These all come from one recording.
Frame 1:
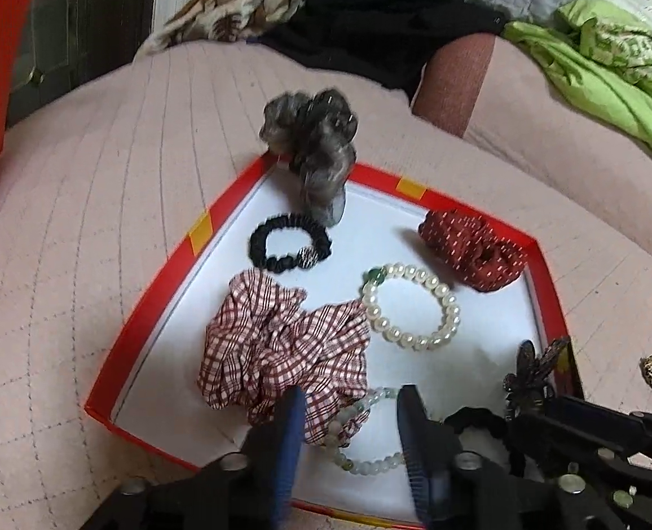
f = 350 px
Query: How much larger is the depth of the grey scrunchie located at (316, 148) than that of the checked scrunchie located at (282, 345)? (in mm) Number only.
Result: 63
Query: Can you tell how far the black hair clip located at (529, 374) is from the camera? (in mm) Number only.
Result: 172
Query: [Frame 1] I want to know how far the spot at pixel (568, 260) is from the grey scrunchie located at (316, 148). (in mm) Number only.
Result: 332
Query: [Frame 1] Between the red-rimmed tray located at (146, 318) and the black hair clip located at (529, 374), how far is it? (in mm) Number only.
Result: 217
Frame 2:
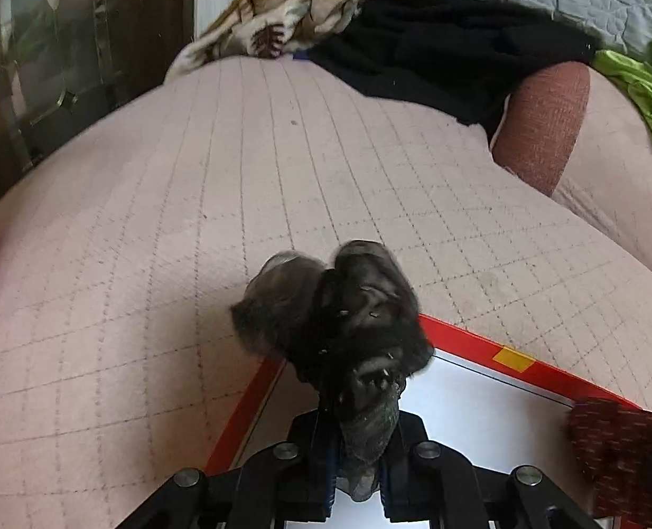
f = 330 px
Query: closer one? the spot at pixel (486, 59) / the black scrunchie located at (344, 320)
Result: black scrunchie located at (344, 320)
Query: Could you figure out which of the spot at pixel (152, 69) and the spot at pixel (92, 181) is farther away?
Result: spot at pixel (152, 69)
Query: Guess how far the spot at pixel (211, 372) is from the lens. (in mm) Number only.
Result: 165
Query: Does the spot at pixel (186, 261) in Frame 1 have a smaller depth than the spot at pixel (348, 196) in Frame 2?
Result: yep
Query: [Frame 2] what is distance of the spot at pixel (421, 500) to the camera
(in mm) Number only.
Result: 59
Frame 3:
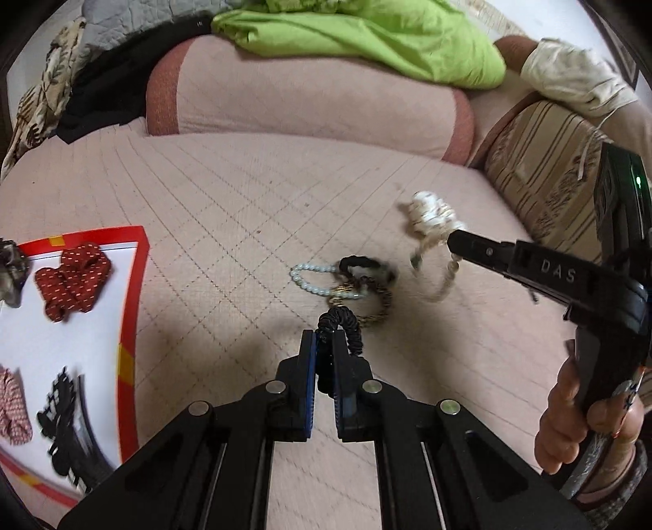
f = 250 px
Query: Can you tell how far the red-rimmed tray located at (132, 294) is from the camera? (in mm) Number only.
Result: 170
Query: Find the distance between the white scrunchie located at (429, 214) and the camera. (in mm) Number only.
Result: 295
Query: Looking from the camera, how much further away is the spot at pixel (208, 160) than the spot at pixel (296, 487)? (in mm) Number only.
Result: 197
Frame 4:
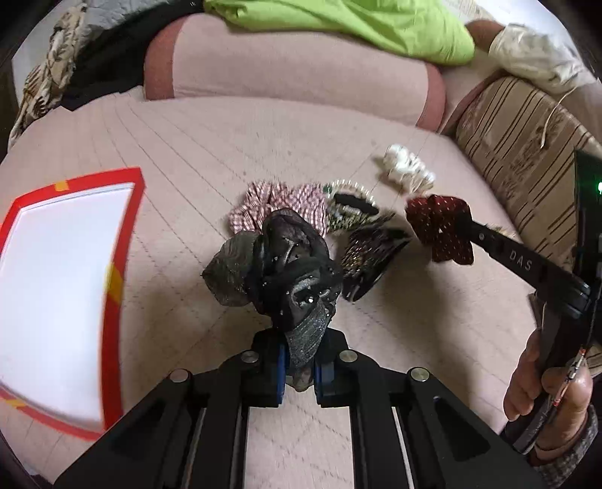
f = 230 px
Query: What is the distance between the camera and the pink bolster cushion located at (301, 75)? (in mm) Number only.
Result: 401
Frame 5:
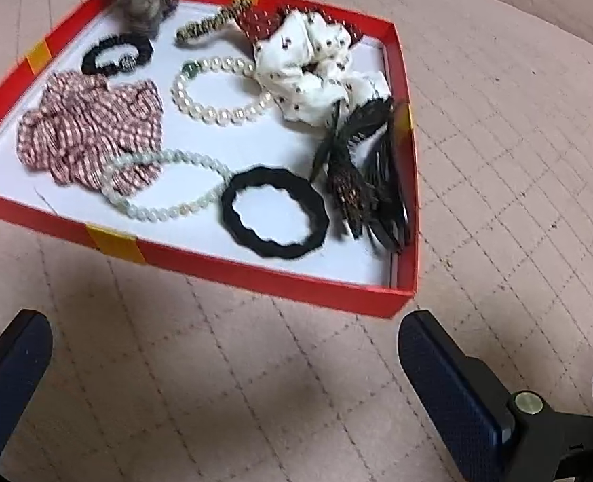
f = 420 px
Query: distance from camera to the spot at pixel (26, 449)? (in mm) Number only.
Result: 145
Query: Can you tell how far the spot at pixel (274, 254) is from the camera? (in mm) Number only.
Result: 209
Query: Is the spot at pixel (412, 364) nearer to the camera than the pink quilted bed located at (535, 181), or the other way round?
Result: spot at pixel (412, 364)
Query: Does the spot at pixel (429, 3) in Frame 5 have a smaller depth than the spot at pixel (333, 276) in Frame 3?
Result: nope
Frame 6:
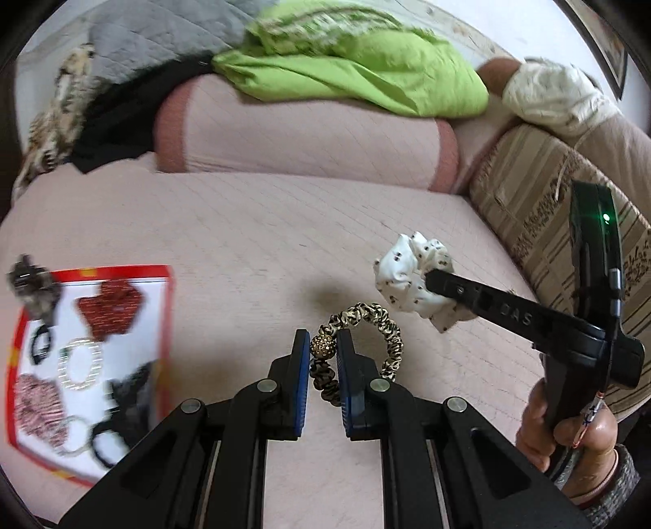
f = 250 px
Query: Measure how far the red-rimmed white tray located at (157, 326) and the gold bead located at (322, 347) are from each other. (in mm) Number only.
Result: 225
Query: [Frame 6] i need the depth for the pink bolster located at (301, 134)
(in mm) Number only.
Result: 488
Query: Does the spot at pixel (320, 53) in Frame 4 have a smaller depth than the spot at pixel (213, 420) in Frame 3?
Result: nope
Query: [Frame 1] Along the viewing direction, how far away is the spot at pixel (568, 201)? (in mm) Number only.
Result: 486
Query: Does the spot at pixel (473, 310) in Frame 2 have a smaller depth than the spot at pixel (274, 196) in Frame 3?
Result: yep
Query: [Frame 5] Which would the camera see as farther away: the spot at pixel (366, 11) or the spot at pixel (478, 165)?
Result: spot at pixel (366, 11)
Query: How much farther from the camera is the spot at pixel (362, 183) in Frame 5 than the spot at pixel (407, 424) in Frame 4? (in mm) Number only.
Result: 156
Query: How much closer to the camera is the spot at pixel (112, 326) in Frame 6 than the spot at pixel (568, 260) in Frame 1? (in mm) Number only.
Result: 153
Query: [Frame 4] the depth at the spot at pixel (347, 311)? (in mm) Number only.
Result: 197
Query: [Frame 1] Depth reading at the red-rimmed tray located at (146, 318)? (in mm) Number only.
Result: 162
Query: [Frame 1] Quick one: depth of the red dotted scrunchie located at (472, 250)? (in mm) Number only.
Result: 234
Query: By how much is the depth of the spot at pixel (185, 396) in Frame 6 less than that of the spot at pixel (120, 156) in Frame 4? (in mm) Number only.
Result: 40
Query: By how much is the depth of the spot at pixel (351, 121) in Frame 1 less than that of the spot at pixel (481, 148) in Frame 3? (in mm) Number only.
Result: 311
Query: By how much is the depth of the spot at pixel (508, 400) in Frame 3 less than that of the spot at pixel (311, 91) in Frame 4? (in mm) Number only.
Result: 235
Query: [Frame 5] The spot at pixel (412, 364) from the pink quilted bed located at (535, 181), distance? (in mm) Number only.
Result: 260
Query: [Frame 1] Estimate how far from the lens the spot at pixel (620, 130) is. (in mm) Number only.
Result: 450
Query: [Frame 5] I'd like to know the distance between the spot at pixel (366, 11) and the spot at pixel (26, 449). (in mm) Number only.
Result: 465
